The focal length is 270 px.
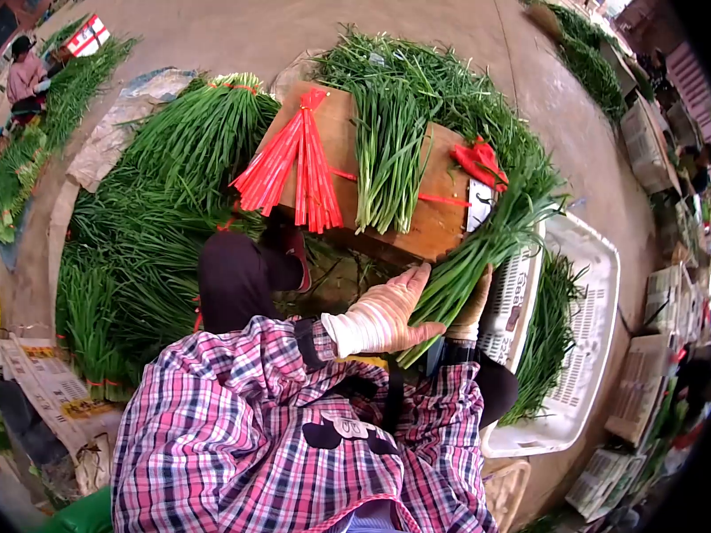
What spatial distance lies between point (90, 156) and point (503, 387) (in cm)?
133.5

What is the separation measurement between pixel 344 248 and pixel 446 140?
0.441m

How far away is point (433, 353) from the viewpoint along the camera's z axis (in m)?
0.391

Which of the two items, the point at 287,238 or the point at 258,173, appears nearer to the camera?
the point at 258,173

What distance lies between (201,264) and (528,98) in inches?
67.19

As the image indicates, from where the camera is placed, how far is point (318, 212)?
0.565 m

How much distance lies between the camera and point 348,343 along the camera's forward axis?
307 millimetres

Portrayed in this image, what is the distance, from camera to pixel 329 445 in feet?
0.833

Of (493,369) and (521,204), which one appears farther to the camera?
(493,369)

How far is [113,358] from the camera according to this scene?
57.0 cm

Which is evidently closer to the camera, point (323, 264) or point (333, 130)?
point (333, 130)

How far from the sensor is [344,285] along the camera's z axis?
85.1 cm

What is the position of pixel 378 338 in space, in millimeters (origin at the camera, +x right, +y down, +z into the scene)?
(28, 85, 314)

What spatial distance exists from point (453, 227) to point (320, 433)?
50.7 cm

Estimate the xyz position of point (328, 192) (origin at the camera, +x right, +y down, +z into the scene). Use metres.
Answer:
(-0.058, -0.161, 0.579)

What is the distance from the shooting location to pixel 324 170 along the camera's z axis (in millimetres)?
580

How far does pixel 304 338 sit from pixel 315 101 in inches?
22.41

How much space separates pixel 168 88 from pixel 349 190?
88.6 cm

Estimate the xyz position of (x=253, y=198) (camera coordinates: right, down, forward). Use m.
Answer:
(-0.218, -0.145, 0.543)

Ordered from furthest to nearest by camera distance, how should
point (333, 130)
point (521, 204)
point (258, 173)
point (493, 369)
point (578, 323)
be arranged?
point (578, 323), point (333, 130), point (258, 173), point (493, 369), point (521, 204)

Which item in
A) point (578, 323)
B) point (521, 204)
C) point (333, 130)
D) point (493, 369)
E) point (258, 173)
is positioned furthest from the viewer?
point (578, 323)

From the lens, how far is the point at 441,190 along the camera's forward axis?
614mm

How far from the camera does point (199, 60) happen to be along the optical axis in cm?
92.5
